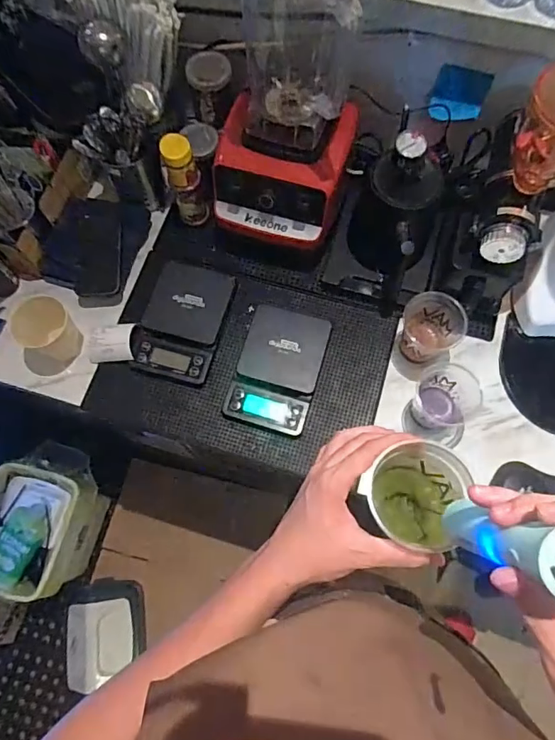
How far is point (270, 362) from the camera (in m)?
0.73
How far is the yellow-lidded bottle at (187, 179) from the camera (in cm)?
75.8
